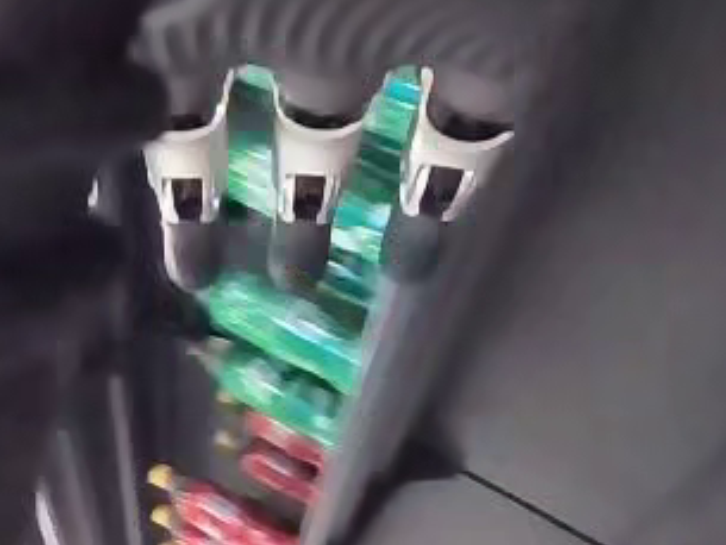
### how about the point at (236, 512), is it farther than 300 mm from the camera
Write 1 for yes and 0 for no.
1

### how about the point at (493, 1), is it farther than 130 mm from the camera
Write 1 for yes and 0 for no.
0

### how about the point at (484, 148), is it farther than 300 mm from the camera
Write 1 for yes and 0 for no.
0

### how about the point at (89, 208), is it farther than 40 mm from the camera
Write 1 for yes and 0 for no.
1

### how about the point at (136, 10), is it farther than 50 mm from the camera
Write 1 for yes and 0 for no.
1

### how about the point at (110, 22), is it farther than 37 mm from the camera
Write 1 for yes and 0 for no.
1

